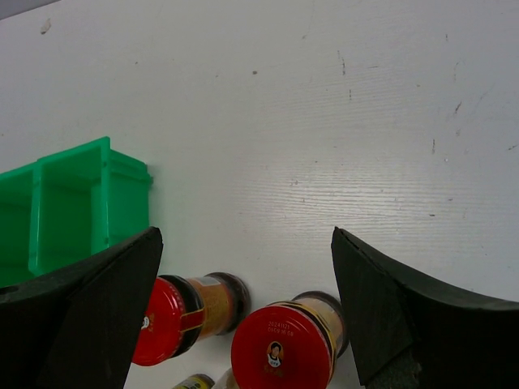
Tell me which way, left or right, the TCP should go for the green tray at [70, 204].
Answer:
Left
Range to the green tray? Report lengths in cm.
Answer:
Approximately 43.0 centimeters
